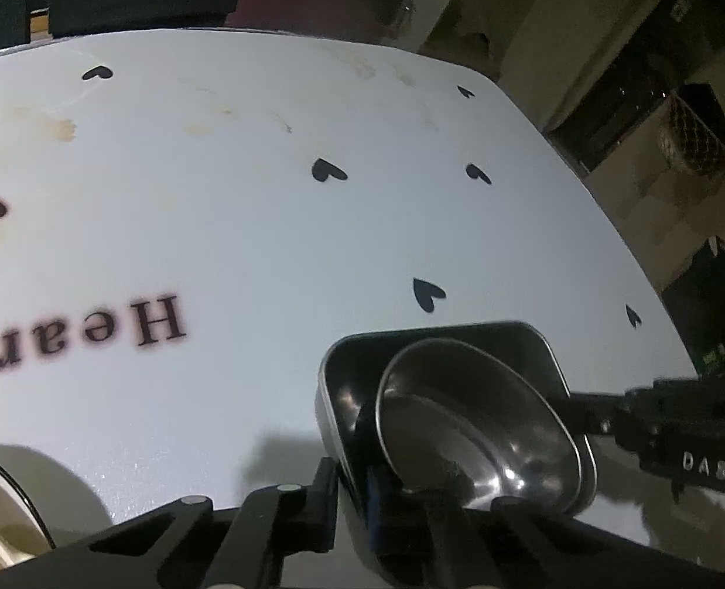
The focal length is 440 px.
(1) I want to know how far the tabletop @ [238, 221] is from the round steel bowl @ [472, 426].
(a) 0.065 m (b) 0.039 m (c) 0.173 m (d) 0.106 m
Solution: (c)
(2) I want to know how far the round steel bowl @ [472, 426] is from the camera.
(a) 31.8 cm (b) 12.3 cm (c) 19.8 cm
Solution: (c)
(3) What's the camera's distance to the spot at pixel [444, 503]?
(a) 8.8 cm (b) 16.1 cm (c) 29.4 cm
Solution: (a)
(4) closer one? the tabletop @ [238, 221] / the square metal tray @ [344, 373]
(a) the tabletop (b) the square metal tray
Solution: (b)
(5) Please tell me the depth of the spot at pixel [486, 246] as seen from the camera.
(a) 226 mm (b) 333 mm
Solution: (b)
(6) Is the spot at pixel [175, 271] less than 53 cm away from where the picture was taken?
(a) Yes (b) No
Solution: (a)
